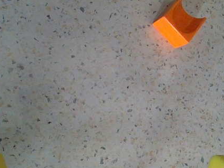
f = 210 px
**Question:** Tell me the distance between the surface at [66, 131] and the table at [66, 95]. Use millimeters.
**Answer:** 28 mm.

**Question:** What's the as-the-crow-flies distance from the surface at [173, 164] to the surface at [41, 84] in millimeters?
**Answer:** 135 mm.

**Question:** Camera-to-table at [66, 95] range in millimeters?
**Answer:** 158 mm.

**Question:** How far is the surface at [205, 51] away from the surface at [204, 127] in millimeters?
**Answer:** 74 mm.

